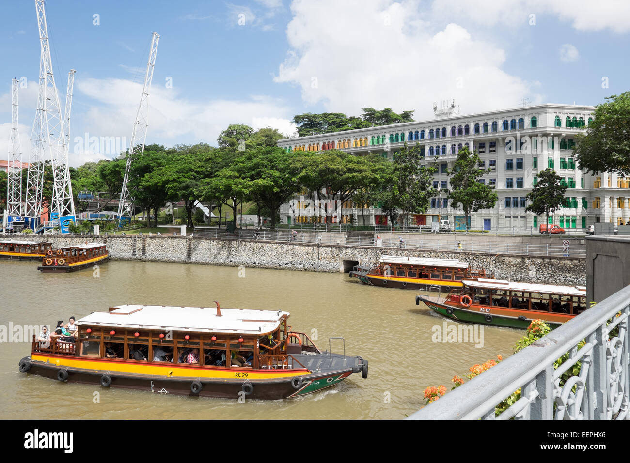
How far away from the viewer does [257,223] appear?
5756 cm

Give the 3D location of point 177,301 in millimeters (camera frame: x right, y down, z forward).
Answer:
(-8324, 4257, 24984)

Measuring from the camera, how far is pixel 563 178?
46.6 metres

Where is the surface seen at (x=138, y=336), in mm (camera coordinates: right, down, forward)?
(-5586, 3318, 13086)

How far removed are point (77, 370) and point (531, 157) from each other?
4901 centimetres

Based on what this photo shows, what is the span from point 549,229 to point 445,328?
94.2 feet

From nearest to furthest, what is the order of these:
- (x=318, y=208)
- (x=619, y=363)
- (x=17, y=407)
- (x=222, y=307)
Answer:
(x=619, y=363)
(x=17, y=407)
(x=222, y=307)
(x=318, y=208)

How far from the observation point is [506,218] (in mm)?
49219

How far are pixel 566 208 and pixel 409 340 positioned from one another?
38.3 metres

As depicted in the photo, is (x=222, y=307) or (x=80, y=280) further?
(x=80, y=280)

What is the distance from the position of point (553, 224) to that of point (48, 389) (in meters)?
48.6

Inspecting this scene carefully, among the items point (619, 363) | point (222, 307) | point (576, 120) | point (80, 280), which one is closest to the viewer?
point (619, 363)

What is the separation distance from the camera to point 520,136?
48.0m

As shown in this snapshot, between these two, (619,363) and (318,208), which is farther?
(318,208)

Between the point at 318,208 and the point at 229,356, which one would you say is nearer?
the point at 229,356

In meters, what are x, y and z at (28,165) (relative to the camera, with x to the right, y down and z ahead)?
(-41.15, -9.43, 59.41)

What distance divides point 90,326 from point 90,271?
28.4 m

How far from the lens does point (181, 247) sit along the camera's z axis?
44.2 meters

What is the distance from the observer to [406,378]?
14.1 metres

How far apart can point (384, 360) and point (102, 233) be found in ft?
155

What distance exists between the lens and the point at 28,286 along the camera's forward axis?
2991 cm

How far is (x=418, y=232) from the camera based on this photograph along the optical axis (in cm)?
4178

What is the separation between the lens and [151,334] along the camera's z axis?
42.5 ft
